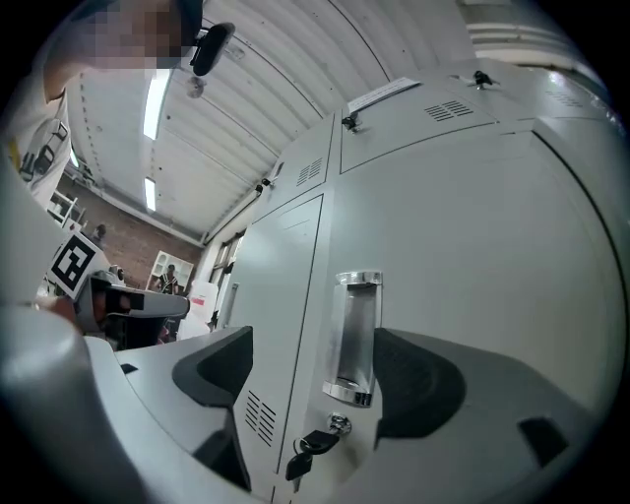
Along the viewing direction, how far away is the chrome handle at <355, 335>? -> 0.115 m
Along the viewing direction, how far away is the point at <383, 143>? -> 0.190 m
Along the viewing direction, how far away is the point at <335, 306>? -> 0.139 m
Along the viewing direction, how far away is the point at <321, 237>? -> 0.195 m
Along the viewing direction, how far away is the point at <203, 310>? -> 1.303 m
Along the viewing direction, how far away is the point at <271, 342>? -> 0.178 m
